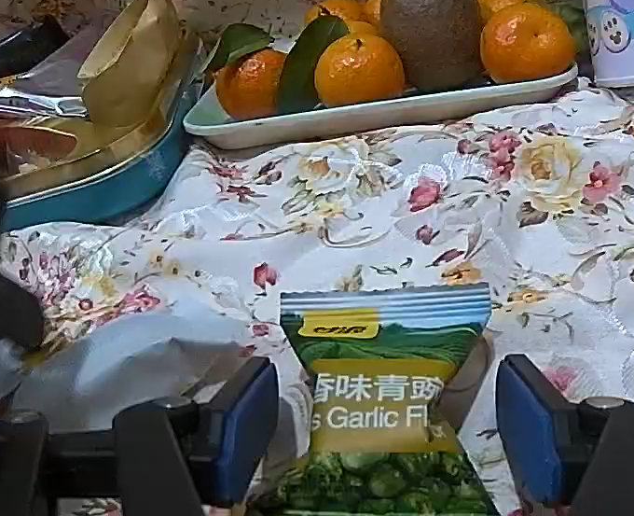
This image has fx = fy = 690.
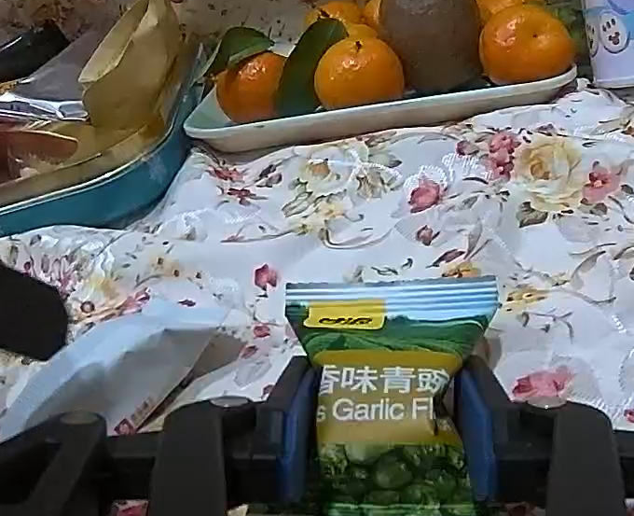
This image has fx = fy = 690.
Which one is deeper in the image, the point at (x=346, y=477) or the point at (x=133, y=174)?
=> The point at (x=133, y=174)
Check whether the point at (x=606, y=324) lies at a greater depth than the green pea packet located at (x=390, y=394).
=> Yes
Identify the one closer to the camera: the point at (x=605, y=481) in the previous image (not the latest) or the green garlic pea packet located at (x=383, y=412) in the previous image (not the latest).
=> The point at (x=605, y=481) in the previous image (not the latest)
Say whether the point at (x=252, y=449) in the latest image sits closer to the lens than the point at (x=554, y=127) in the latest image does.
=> Yes
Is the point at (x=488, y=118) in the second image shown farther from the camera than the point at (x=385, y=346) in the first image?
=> Yes
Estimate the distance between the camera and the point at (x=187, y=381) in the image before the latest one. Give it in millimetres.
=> 186 mm
